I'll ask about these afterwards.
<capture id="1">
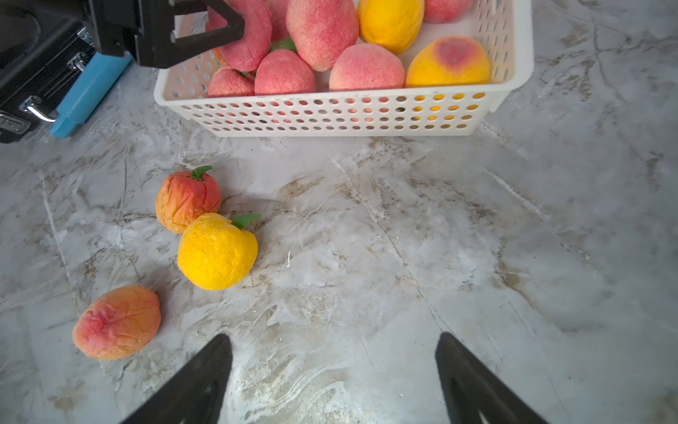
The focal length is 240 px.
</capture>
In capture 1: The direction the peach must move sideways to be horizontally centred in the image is right.
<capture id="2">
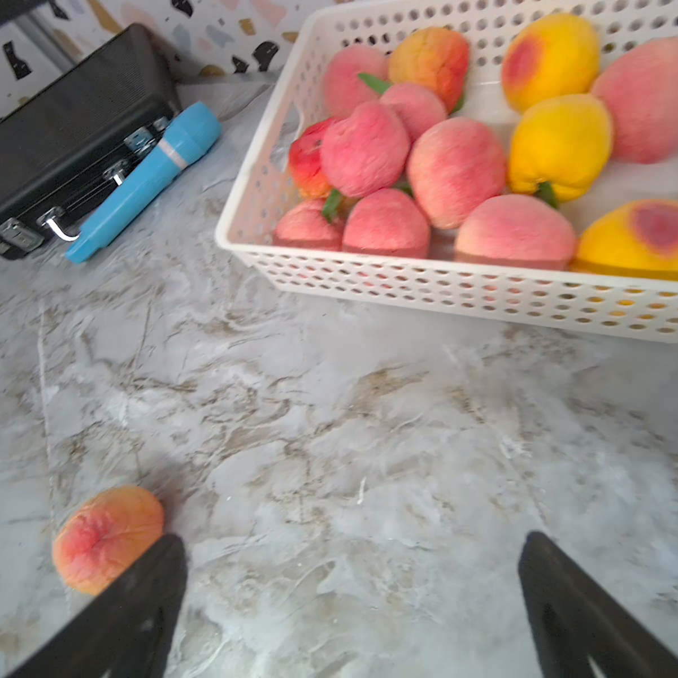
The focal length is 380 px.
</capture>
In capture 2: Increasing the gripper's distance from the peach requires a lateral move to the left.
